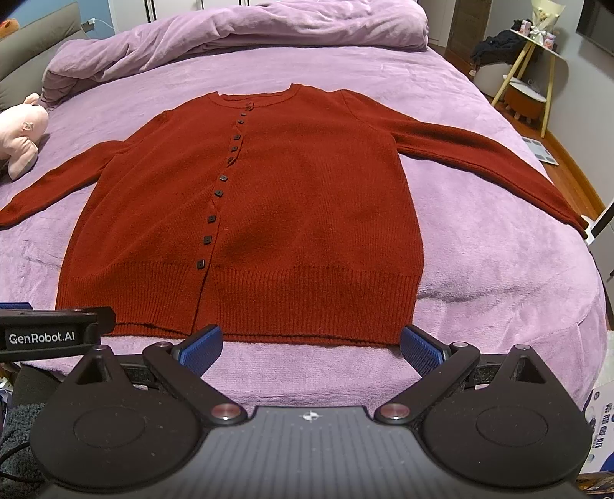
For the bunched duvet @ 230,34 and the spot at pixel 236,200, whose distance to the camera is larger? the bunched duvet @ 230,34
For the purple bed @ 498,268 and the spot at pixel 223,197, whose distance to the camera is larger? the spot at pixel 223,197
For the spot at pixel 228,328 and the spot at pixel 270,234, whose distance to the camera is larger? the spot at pixel 270,234
